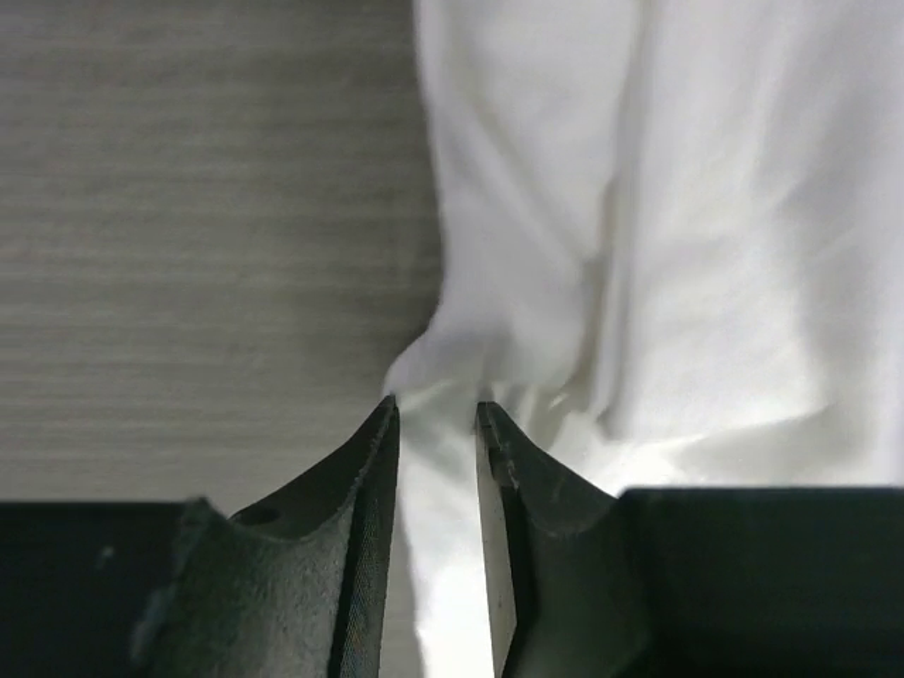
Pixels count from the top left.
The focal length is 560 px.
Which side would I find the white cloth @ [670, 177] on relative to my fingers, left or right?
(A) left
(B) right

(B)

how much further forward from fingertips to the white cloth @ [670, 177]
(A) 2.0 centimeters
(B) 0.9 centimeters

(A)

